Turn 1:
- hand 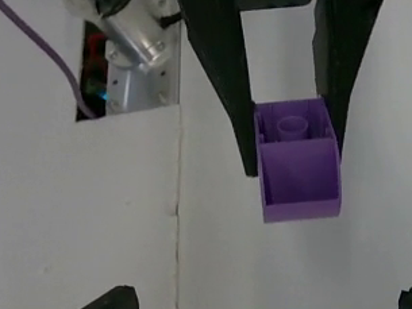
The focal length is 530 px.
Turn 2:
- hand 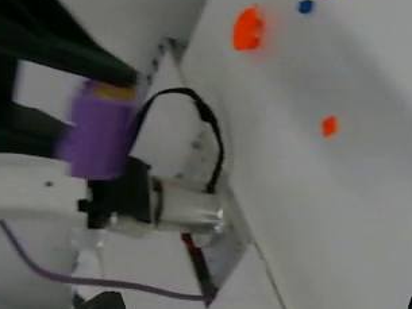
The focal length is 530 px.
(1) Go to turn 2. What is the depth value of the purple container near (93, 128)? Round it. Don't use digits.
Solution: eight inches
